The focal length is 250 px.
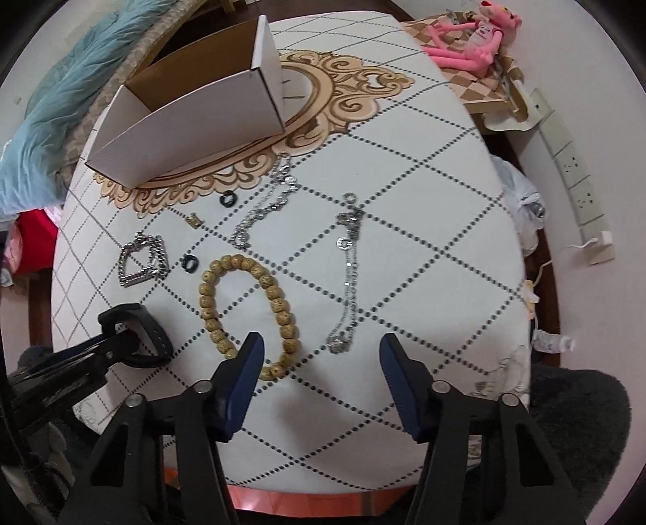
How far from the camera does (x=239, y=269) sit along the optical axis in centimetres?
16.5

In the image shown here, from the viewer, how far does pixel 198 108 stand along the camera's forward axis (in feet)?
0.425

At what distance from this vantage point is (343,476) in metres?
0.132

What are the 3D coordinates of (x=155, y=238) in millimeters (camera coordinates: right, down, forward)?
(-143, -31, 179)

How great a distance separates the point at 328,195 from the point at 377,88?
0.126 metres

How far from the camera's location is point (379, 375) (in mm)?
142

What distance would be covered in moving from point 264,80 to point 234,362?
0.163m

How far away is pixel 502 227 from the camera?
0.144 m

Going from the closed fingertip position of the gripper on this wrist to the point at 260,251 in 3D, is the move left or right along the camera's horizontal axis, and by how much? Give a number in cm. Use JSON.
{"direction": "left", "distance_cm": 4.2}

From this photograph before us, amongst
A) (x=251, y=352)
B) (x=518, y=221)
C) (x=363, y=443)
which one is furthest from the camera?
(x=518, y=221)

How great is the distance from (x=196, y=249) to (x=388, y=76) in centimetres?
23.5

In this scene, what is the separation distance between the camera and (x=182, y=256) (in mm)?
174

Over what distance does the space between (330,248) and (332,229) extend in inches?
0.50

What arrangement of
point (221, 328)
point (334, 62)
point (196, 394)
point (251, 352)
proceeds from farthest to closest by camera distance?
point (334, 62) > point (221, 328) > point (251, 352) > point (196, 394)

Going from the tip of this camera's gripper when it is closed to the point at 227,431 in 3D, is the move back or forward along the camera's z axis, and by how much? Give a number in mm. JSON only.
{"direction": "back", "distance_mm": 67}

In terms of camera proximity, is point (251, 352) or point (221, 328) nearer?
point (251, 352)

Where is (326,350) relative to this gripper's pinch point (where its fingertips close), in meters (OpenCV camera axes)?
(0.002, 0.010, 0.020)

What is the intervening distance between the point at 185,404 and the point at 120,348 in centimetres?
14.4

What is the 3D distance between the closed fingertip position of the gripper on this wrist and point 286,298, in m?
0.042

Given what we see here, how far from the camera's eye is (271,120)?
0.526 feet

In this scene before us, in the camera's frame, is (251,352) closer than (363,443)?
Yes

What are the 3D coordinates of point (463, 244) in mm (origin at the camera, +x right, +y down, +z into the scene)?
(95, -20, 147)

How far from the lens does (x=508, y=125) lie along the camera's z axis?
403mm

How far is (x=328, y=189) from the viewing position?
16.6 cm

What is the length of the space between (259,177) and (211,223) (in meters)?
0.050

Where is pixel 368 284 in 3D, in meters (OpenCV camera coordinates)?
(0.029, 0.006, 0.152)

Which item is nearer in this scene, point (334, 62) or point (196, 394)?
point (196, 394)
